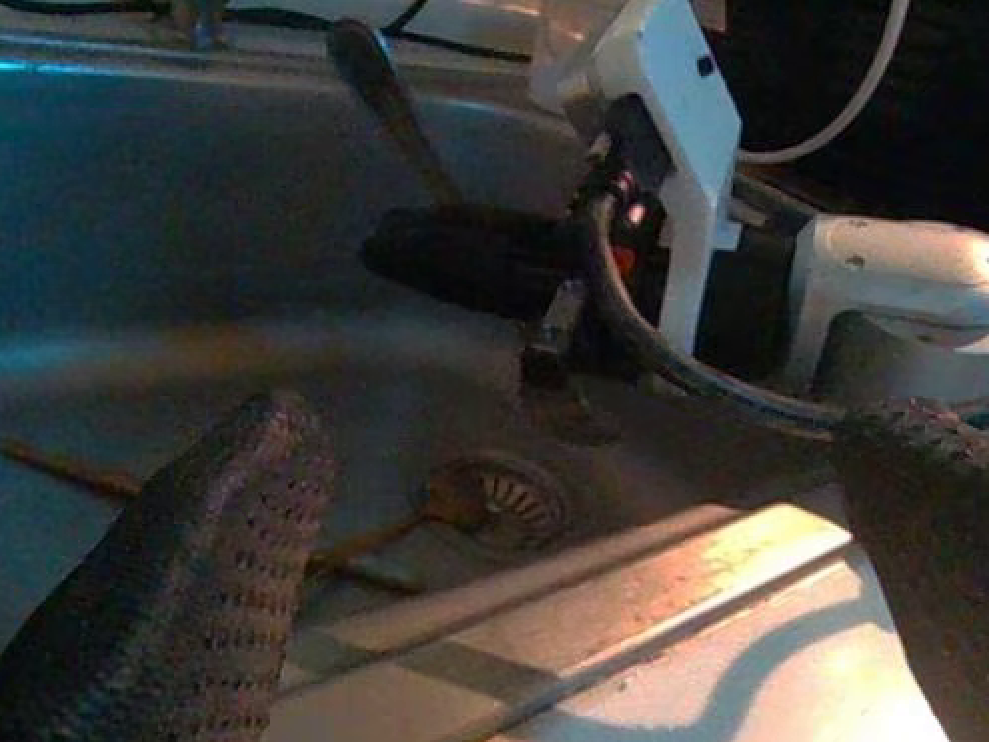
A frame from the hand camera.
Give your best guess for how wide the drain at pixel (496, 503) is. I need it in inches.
approx. 3.5 in
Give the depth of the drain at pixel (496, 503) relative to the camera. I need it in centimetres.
approx. 47.8 cm
